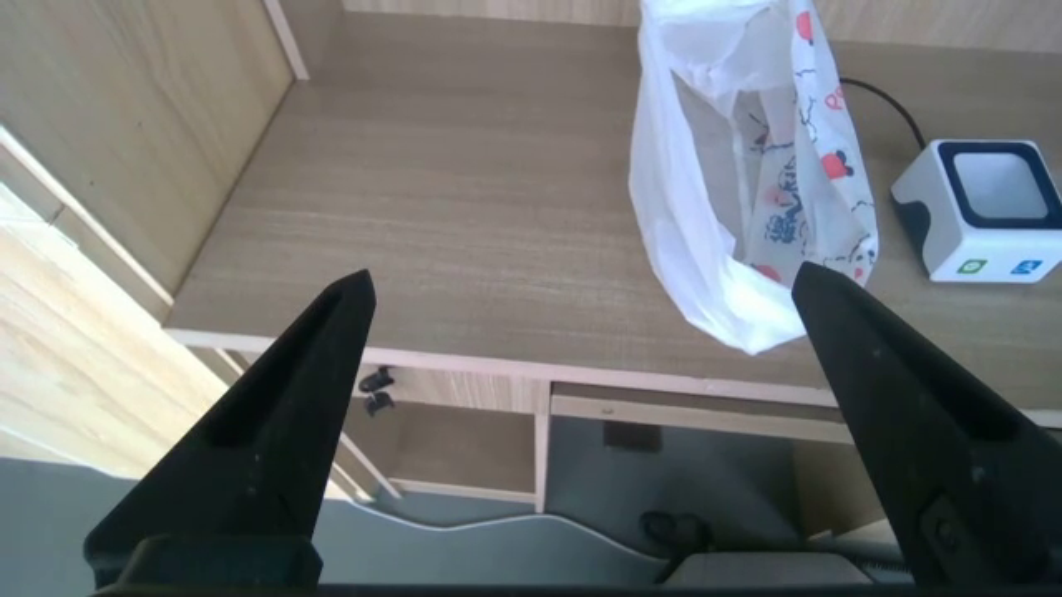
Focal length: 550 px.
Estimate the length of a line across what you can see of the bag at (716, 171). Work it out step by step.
Actual size ≈ 20.0 cm
Endpoints: (631, 195), (855, 135)
Size in pixels = √((855 − 631)² + (195 − 135)²) = 232 px
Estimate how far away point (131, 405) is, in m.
0.651
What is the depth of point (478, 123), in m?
0.583
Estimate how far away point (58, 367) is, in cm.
56.8
